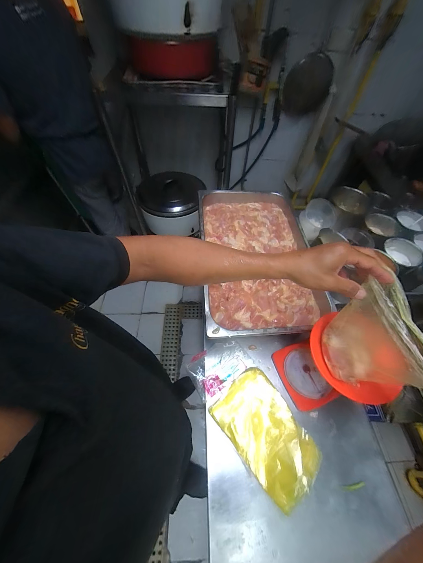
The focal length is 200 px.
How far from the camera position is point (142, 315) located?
4.727ft

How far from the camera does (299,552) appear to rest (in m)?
0.314

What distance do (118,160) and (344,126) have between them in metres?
1.316

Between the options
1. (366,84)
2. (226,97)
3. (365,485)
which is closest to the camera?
(365,485)

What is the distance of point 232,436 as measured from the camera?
393mm

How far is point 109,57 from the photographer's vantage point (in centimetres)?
103.9

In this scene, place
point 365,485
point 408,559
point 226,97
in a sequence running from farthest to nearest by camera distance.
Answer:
point 226,97 → point 365,485 → point 408,559

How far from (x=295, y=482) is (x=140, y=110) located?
1.821 metres

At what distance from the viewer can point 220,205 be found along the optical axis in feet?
2.364

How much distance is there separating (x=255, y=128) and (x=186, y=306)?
4.197 feet

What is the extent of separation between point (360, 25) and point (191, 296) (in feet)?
5.317

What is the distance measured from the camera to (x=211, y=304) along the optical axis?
51.2 cm

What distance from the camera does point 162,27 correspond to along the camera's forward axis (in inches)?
29.20

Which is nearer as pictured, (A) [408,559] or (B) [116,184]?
(A) [408,559]

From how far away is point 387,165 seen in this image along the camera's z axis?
3.748 feet

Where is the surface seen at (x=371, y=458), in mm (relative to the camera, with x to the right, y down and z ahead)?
(333, 370, 380)

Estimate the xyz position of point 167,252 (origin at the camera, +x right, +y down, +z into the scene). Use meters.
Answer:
(-0.065, -0.041, 0.305)

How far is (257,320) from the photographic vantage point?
1.600 ft

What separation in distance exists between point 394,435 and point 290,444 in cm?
118.6

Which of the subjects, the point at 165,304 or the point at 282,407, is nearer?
the point at 282,407

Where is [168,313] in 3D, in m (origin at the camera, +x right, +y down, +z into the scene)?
(-0.307, 0.245, 1.445)

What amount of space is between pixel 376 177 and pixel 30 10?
1645 millimetres

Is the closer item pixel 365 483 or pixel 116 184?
pixel 365 483
